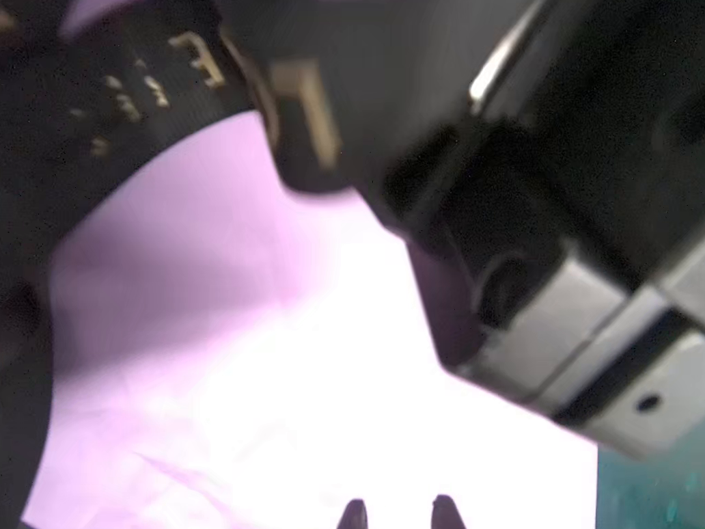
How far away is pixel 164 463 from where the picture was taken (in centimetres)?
13.9

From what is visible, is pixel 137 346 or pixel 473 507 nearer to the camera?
pixel 137 346

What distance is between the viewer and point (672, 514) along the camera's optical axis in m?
0.299

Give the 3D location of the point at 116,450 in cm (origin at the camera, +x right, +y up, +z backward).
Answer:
(-6.4, -4.8, -13.3)

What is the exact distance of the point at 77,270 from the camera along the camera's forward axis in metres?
0.123

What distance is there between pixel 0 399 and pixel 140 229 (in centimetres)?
4.9

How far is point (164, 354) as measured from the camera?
0.135 m

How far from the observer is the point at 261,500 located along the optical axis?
15.4 cm

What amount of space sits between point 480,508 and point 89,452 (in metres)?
0.159

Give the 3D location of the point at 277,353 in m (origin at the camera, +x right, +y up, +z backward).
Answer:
(-0.023, -0.026, -0.148)

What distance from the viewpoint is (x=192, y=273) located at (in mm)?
134

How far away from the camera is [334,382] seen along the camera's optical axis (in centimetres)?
15.9

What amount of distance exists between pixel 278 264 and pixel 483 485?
0.453ft

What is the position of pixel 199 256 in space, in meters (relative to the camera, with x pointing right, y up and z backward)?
(-0.042, 0.002, -0.134)

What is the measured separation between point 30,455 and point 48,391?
1.6 cm

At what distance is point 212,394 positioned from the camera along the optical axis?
14.2 centimetres

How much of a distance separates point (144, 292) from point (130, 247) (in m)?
0.012

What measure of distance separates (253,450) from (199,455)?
1.6cm

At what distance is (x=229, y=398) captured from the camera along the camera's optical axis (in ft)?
0.474
